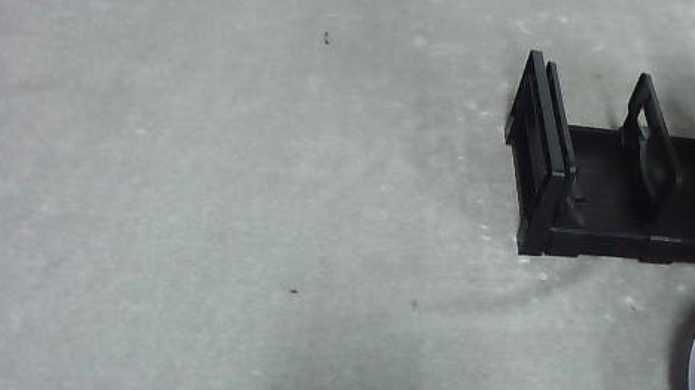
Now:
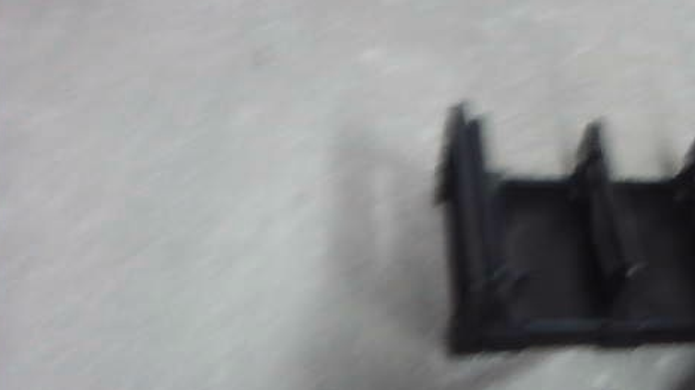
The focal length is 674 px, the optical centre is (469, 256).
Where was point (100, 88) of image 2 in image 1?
[194, 51]
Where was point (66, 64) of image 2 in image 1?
[163, 31]
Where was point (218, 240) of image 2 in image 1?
[301, 174]
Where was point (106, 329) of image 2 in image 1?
[212, 237]
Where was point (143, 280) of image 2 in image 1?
[241, 201]
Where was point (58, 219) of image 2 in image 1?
[166, 150]
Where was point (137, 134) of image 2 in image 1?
[228, 89]
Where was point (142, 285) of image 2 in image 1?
[240, 205]
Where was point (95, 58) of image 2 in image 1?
[188, 27]
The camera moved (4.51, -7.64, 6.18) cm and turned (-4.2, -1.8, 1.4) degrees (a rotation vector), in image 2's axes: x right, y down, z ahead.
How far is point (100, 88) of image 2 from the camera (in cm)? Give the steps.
Match in image 1: (194, 51)
Lens distortion: small
Corrected for the turn = (194, 51) rotated by (4.2, 1.8, -1.4) degrees = (206, 5)
Shift in x = 206 - 100 = 106 px
Pixels from centre = 206 - 469 = -263 px
Depth = (focal length * move right - pixels from centre * move ahead) / shift = (674 * 4.51 - (-263) * 6.18) / 106 = (3039.74 - (-1625.34)) / 106 = 4665.08 / 106 = 44.0 cm
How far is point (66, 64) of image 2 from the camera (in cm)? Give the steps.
Match in image 1: (163, 31)
Lens distortion: small
Corrected for the turn = (163, 31) rotated by (4.2, 1.8, -1.4) degrees = (174, -14)
Shift in x = 174 - 66 = 108 px
Pixels from centre = 174 - 469 = -295 px
Depth = (focal length * move right - pixels from centre * move ahead) / shift = (674 * 4.51 - (-295) * 6.18) / 108 = (3039.74 - (-1823.1)) / 108 = 4862.84 / 108 = 45.0 cm
